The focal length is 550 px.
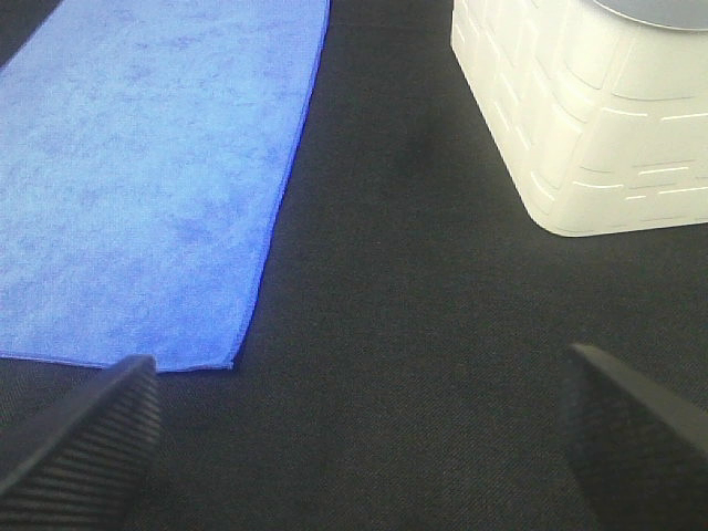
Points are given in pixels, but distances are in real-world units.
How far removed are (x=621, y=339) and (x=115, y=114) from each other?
48.1 cm

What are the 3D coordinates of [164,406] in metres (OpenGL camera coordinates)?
(-0.123, -0.104, -0.361)

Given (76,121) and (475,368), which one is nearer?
(475,368)

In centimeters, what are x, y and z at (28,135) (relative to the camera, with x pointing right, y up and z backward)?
(-30.2, 10.3, -51.8)

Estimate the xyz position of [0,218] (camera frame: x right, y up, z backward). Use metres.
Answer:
(-0.291, 0.023, -0.460)

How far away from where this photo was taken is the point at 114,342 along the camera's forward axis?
390 mm

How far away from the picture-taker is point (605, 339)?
15.27 inches

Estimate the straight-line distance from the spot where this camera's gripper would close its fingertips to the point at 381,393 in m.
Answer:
0.256

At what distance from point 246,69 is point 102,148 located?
0.557 ft

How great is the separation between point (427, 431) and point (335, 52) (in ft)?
1.386

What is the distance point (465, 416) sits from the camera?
357 mm

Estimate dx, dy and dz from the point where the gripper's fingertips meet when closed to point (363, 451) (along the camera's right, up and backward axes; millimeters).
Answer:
(6, -96, -224)

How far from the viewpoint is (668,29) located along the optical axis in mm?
280

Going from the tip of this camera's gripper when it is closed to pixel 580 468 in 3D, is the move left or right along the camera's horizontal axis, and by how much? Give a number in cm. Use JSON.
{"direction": "right", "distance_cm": 4.4}

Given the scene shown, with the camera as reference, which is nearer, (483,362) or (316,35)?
(483,362)

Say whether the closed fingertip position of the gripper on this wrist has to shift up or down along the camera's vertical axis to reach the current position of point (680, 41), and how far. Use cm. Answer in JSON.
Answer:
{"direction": "up", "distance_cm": 13.7}

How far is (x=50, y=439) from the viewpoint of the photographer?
0.083 m

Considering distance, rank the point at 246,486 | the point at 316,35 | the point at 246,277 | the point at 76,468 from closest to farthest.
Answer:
1. the point at 76,468
2. the point at 246,486
3. the point at 246,277
4. the point at 316,35

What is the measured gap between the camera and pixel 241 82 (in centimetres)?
57.2

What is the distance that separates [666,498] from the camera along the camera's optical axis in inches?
3.27

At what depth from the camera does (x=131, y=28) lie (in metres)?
0.623

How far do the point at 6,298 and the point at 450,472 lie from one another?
0.338 meters

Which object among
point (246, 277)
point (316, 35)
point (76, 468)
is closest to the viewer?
point (76, 468)

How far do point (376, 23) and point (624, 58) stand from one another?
39.4 centimetres

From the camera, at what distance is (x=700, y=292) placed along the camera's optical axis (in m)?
0.411

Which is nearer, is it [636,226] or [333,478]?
[333,478]
